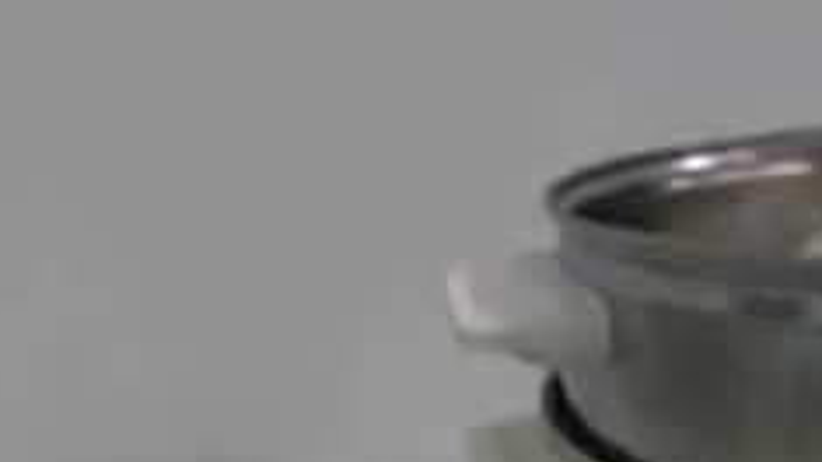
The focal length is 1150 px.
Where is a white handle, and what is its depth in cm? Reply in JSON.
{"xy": [526, 309], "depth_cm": 35.1}
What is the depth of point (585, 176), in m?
0.44
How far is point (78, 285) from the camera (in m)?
0.69
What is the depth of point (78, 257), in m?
0.69
